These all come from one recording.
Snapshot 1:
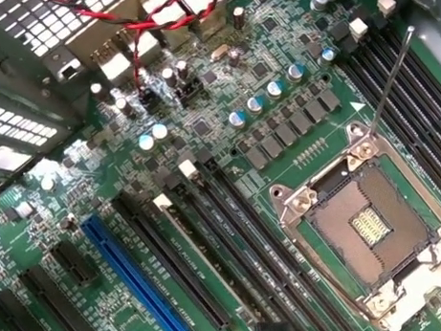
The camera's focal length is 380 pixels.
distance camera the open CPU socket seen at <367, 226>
202 mm
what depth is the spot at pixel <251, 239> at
199 mm
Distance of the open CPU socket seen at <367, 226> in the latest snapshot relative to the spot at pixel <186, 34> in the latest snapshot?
143 mm
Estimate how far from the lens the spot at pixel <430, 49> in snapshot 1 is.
211 mm
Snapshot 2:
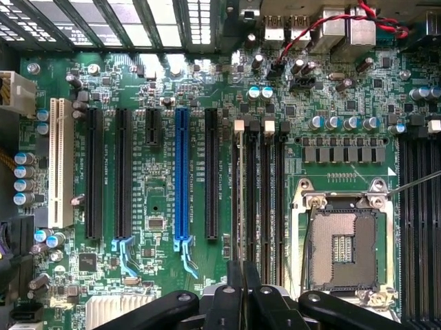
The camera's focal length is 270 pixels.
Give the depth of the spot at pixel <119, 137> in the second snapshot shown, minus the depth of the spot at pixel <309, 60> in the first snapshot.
-28 mm
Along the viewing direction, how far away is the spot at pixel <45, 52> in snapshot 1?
175 mm
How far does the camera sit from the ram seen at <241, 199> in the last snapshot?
190 mm
